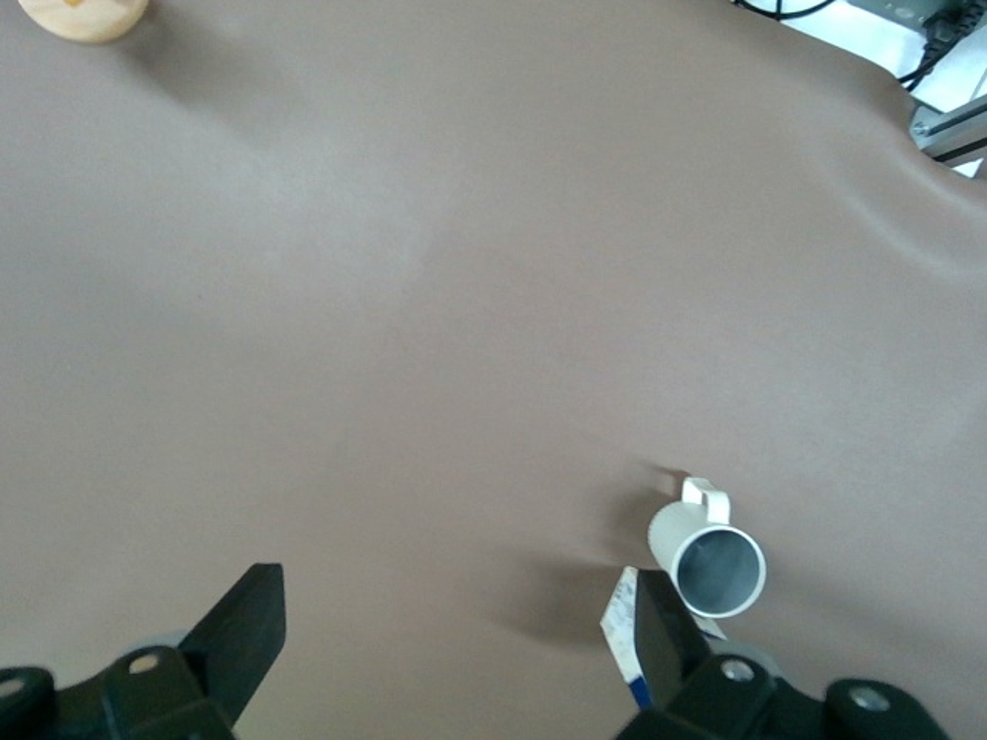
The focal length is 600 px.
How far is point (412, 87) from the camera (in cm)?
58.7
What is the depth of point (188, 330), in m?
0.606
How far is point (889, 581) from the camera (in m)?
0.624
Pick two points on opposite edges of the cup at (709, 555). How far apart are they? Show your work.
True span ~ 11.1 cm
Opposite edges: (675, 502), (744, 608)
Apparent span = sqrt((744 - 675)**2 + (608 - 502)**2) = 126 px
